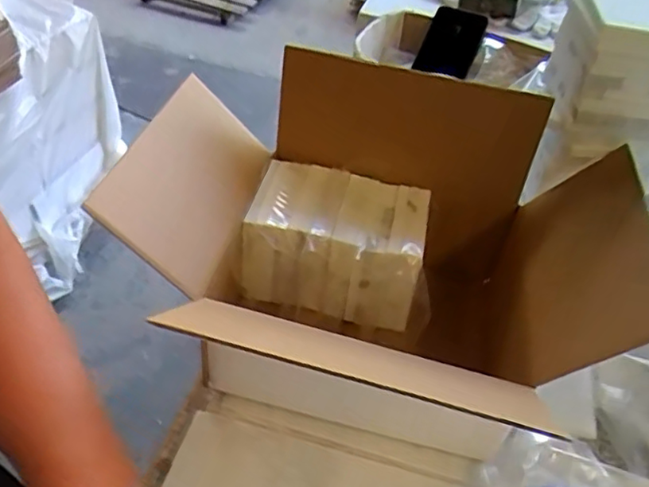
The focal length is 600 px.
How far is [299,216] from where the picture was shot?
21.68 inches

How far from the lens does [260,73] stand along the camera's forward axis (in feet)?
6.340

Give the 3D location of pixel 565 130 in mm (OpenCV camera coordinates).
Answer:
(205, -97, 511)

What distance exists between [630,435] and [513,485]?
12.3 centimetres

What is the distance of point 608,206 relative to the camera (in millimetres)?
491

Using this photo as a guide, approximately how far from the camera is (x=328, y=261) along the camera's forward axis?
0.522m

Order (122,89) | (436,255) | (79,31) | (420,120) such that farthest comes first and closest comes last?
(122,89) > (79,31) > (436,255) > (420,120)

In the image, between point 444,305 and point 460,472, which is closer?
point 460,472

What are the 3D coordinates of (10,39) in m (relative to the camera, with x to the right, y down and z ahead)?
(-0.579, -0.377, 1.106)

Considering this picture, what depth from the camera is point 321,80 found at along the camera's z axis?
0.561 m

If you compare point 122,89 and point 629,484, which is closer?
point 629,484

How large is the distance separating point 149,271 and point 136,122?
1.976ft

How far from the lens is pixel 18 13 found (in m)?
1.273

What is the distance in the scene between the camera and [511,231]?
1.910ft

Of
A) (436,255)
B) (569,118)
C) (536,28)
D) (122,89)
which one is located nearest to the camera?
(569,118)

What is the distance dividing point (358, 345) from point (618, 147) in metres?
0.277

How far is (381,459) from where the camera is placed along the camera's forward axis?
491mm

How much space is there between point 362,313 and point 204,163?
0.664 ft

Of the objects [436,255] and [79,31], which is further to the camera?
[79,31]

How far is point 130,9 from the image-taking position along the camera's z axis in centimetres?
202.6

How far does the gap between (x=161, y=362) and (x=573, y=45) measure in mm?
1203

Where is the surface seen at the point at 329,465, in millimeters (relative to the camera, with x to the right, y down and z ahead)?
(4, 180, 484)

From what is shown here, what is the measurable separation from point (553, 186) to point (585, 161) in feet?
0.150
